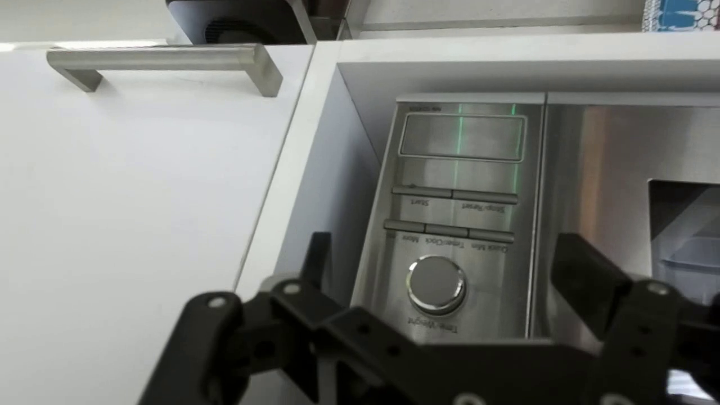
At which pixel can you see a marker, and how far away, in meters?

Marker not found

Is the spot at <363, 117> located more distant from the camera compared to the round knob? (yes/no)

Yes

